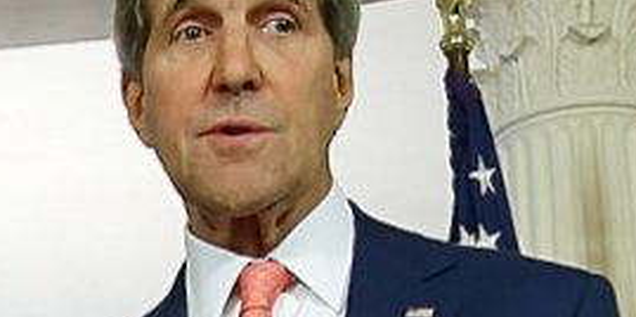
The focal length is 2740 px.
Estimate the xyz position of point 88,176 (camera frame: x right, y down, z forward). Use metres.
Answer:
(-1.07, 0.08, 12.81)

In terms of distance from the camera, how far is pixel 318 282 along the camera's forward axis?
275 centimetres

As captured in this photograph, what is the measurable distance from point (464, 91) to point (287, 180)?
4078 millimetres

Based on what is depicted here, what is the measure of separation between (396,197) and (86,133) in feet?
5.17

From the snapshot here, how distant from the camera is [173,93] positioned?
2.72 metres

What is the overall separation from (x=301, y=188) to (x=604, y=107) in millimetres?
5261

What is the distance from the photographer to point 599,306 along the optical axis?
2.69 meters

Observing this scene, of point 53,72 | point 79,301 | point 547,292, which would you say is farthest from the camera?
point 79,301

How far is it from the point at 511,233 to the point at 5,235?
23.8 feet

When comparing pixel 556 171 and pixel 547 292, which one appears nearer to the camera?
pixel 547 292

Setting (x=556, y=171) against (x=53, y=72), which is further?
(x=53, y=72)

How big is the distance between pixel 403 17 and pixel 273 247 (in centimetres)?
850

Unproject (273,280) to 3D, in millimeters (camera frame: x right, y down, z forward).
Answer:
(-45, 121, 2726)

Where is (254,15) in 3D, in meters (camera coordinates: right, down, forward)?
(-0.06, -0.14, 2.74)

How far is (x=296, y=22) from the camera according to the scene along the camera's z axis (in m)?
2.76

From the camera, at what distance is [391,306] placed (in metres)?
2.70

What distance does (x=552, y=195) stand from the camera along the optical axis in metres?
7.82

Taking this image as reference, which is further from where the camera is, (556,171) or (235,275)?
(556,171)

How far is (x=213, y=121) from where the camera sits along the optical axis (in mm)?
2674

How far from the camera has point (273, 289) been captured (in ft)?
8.94

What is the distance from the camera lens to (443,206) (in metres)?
13.2

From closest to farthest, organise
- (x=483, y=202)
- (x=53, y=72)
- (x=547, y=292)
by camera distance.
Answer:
(x=547, y=292)
(x=483, y=202)
(x=53, y=72)

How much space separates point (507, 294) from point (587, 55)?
17.5 ft
